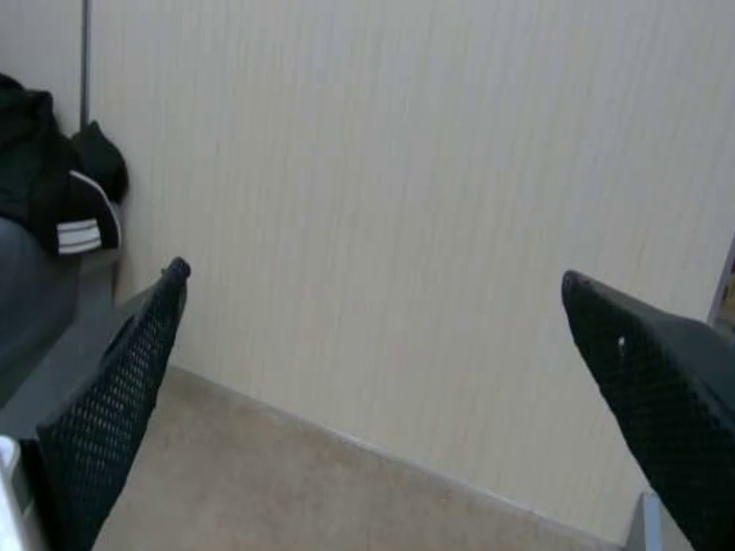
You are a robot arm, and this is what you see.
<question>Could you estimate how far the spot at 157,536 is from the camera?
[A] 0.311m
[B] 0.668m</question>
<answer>[B] 0.668m</answer>
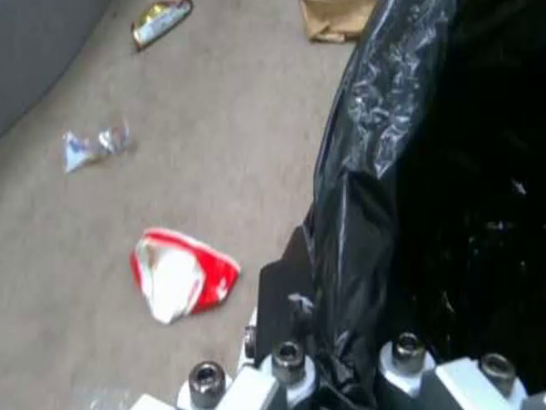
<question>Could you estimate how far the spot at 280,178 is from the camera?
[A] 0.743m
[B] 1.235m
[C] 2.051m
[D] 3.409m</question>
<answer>[A] 0.743m</answer>
